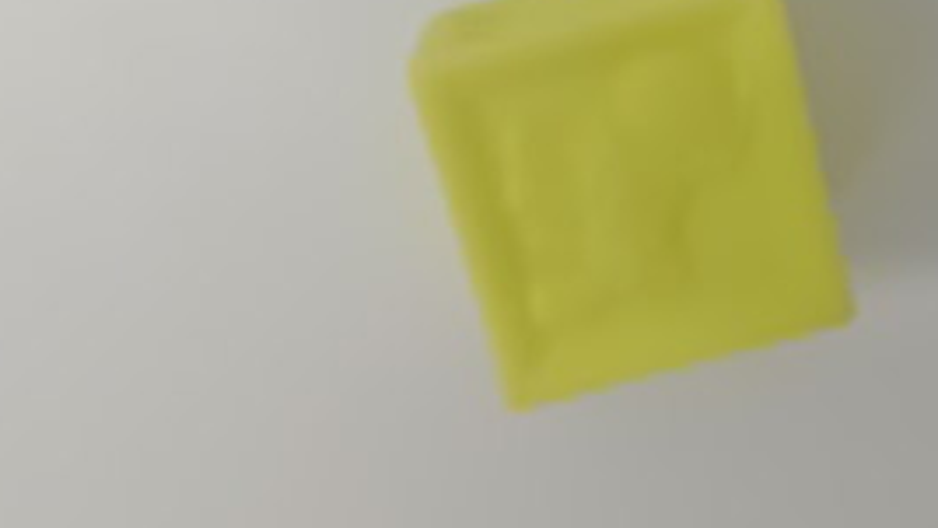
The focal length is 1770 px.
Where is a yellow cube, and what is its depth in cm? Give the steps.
Location: (614, 117)
Opposite edges: (455, 216), (807, 123)
Span in the image = sqrt((807 - 455)^2 + (216 - 123)^2) = 364 px
Actual span ≈ 5.2 cm
Distance from the camera = focal length * actual span / span in the image = 1770 * 5.2 / 364 = 25.3 cm
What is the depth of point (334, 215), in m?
0.307
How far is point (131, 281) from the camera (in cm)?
31.1
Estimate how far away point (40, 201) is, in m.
0.307
